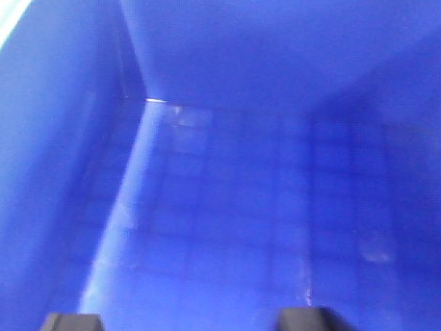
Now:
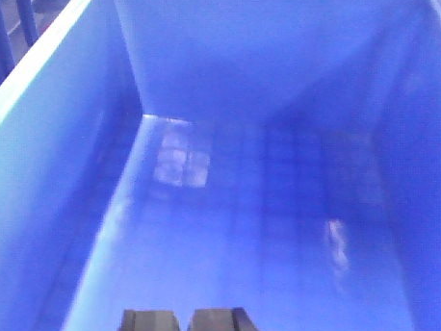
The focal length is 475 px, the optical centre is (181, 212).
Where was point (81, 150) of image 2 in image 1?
[59, 172]
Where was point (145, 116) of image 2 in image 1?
[150, 101]
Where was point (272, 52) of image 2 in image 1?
[328, 21]
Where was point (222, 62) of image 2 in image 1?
[257, 33]
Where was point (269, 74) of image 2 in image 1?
[321, 51]
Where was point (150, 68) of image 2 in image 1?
[157, 40]
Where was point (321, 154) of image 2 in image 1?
[385, 162]
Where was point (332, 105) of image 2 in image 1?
[405, 94]
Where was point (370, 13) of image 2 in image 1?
out of view
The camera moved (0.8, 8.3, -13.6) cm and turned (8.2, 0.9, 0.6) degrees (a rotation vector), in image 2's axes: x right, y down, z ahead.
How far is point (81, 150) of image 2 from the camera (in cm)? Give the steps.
In image 1: (59, 172)
Lens distortion: small
Corrected for the turn = (59, 172) rotated by (-8.2, -0.9, -0.6) degrees = (51, 241)
Parallax in y = 241 − 150 = 91 px
Pixels from centre = 241 − 212 = 29 px
Depth = (focal length × move down − pixels from centre × move ahead) ÷ parallax = (475 × 8.3 − 29 × (-13.6)) ÷ 91 = (3942.5 − (-394.4)) ÷ 91 = 4336.9 ÷ 91 = 47.7 cm
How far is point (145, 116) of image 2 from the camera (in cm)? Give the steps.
In image 1: (150, 101)
Lens distortion: small
Corrected for the turn = (150, 101) rotated by (-8.2, -0.9, -0.6) degrees = (142, 171)
Parallax in y = 171 − 116 = 55 px
Pixels from centre = 171 − 212 = -41 px
Depth = (focal length × move down − pixels from centre × move ahead) ÷ parallax = (475 × 8.3 − (-41) × (-13.6)) ÷ 55 = (3942.5 − 557.6) ÷ 55 = 3384.9 ÷ 55 = 61.5 cm
